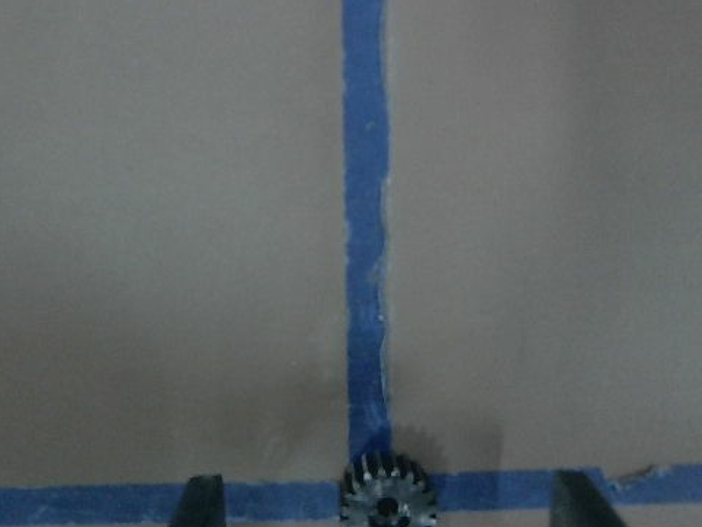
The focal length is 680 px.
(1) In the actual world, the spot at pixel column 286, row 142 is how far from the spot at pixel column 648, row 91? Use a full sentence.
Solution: The 3D distance between the spot at pixel column 286, row 142 and the spot at pixel column 648, row 91 comes to 0.080 metres.
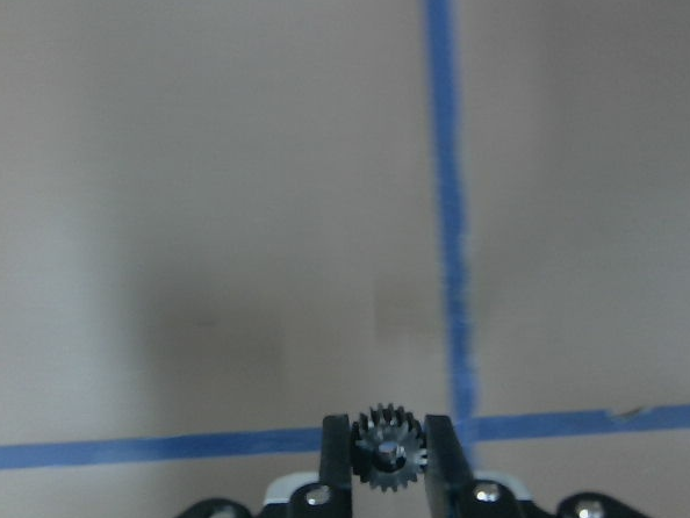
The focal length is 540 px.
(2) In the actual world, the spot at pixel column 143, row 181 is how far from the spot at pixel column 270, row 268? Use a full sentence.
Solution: The 3D distance between the spot at pixel column 143, row 181 and the spot at pixel column 270, row 268 comes to 0.055 metres.
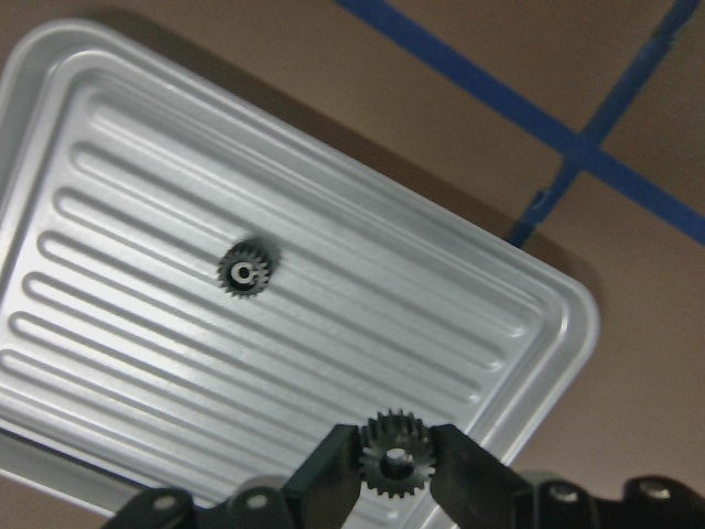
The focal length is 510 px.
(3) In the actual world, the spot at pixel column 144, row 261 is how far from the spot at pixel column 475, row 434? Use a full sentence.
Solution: The 3D distance between the spot at pixel column 144, row 261 and the spot at pixel column 475, row 434 comes to 0.172 metres.
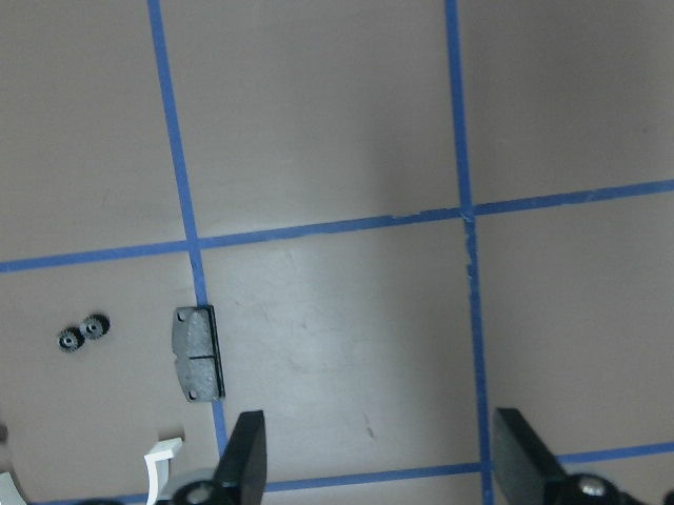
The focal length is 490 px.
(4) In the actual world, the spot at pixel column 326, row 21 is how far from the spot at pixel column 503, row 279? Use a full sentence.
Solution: The 3D distance between the spot at pixel column 326, row 21 and the spot at pixel column 503, row 279 comes to 0.268 metres.
